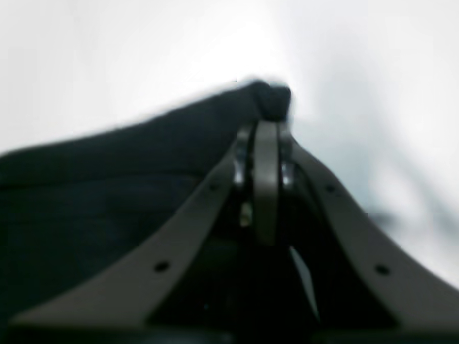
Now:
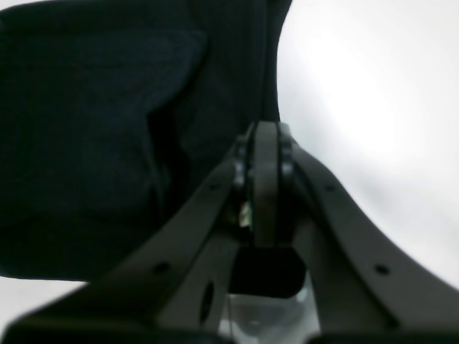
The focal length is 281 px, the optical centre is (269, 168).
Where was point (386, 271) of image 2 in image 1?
on the gripper
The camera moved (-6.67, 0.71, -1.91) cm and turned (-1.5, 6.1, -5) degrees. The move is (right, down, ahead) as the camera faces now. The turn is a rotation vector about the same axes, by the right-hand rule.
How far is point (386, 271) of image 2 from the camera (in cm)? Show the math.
In image 1: it moves with the camera, so can't triangulate
Estimated depth ≈ 5.8 cm
